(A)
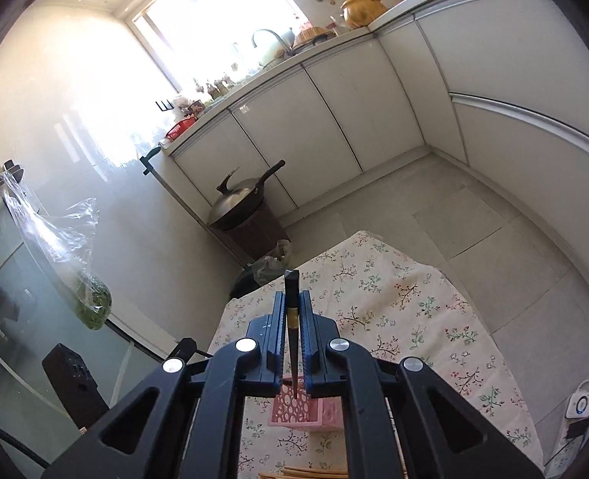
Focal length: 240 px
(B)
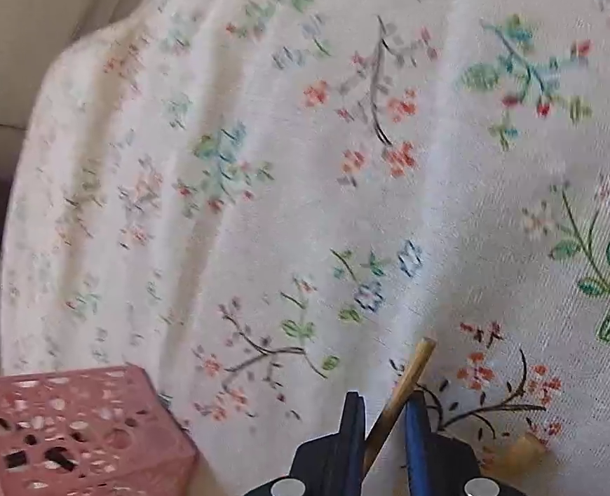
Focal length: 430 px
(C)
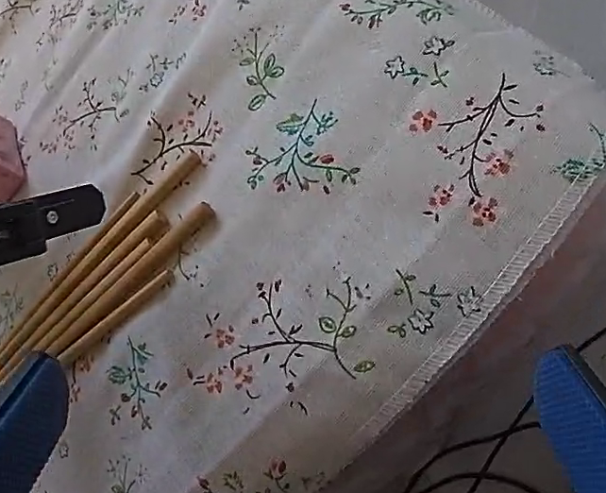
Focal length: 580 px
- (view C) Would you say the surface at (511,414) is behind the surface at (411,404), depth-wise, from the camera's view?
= yes
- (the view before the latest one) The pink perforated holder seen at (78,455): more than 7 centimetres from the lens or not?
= yes
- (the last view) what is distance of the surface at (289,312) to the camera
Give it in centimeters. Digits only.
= 23.0
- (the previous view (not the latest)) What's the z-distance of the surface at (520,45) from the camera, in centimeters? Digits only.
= 10.8
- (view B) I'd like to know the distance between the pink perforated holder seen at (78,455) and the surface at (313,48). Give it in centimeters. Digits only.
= 19.0
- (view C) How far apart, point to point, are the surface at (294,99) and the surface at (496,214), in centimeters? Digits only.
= 11.0
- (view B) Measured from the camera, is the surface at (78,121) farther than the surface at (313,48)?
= yes
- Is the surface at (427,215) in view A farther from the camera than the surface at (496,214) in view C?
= yes
